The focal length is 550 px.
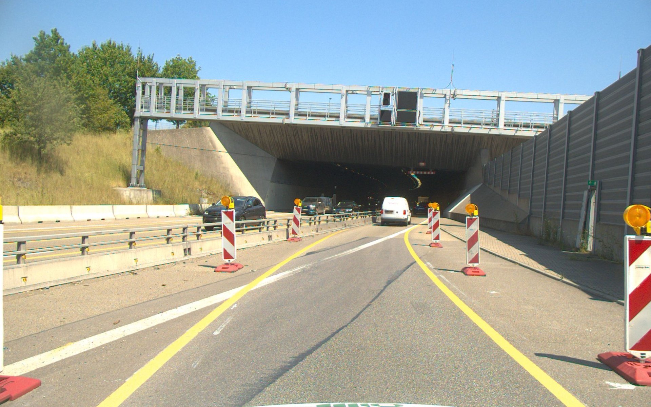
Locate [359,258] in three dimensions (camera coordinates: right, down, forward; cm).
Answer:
(76, 148, 1444)

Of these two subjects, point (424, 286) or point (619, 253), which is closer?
point (424, 286)

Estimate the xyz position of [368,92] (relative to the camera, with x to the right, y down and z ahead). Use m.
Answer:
(2.64, -7.16, 38.12)

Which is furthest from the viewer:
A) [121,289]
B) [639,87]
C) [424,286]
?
[639,87]

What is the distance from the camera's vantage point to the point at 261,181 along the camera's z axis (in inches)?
2384

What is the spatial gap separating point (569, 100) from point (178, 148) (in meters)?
36.4

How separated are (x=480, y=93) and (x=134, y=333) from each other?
112 ft

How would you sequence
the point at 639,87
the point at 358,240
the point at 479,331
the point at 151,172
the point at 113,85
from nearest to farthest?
the point at 479,331, the point at 639,87, the point at 358,240, the point at 151,172, the point at 113,85

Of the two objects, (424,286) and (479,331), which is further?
(424,286)

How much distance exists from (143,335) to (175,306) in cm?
160

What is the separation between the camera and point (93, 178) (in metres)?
37.2

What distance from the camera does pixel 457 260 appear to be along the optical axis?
14.7 meters

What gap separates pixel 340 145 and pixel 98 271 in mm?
50316

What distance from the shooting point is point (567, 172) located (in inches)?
907

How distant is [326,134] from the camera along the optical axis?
193 feet

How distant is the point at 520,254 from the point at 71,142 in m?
31.0

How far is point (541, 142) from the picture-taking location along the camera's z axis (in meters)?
29.3

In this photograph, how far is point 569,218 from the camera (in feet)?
72.3

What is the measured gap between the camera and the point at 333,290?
30.8 ft

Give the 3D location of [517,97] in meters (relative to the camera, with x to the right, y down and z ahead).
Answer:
(12.89, -6.74, 37.72)

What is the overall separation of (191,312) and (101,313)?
1.17 m

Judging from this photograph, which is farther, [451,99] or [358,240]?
[451,99]

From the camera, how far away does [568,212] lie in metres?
22.5
